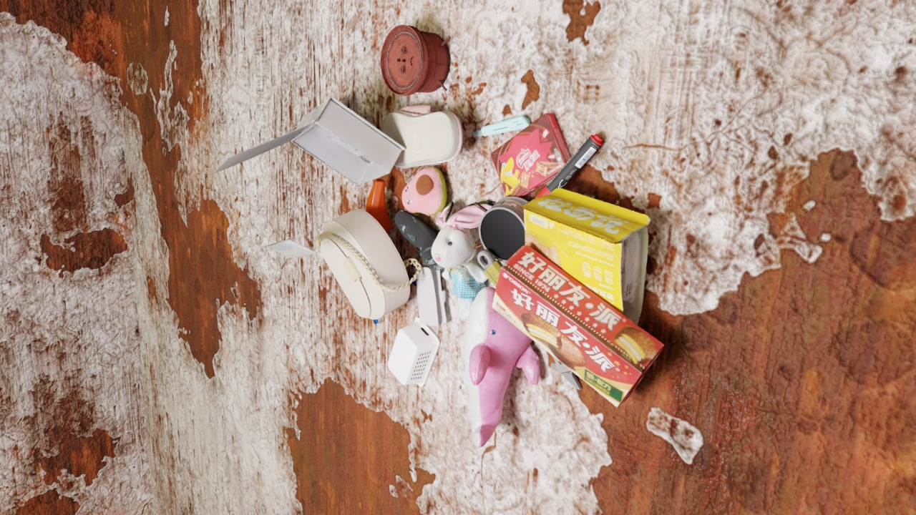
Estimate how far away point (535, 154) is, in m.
1.012
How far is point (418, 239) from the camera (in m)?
1.188
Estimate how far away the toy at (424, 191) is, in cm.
120.4
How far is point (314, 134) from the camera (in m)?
1.085
